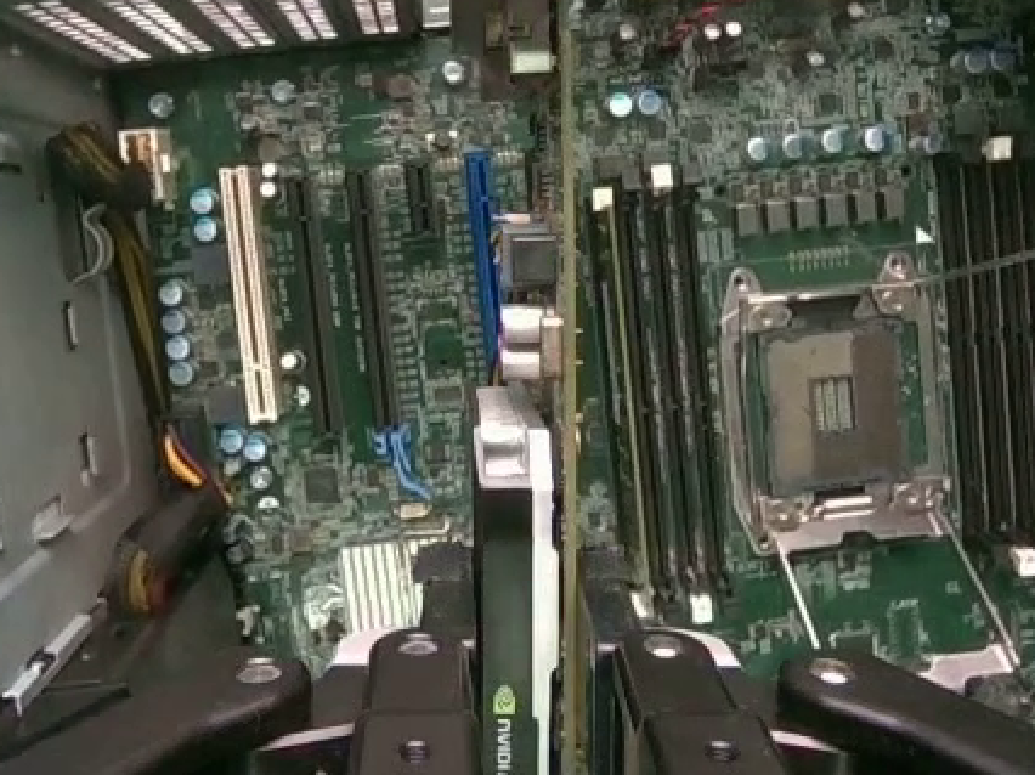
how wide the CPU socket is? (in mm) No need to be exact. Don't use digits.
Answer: seventy-eight millimetres
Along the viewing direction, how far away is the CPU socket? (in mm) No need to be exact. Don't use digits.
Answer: three hundred thirty-seven millimetres
